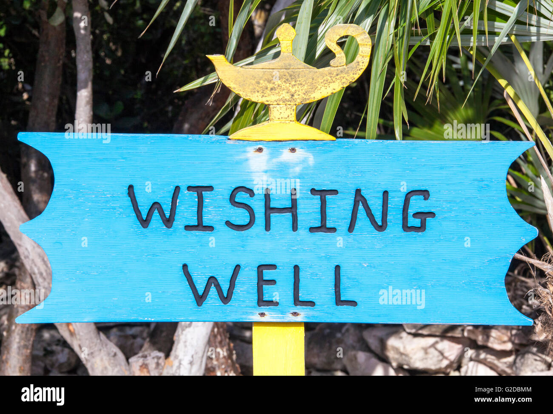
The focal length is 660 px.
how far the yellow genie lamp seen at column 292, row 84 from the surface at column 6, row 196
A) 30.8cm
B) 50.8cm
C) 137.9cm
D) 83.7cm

D

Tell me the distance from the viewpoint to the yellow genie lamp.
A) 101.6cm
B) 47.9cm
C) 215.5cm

A

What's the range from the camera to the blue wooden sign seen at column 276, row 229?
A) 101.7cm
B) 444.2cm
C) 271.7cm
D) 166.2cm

A

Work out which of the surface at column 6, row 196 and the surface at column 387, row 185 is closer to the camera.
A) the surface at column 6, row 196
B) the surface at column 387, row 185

B

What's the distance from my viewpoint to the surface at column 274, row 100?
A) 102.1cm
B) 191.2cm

A

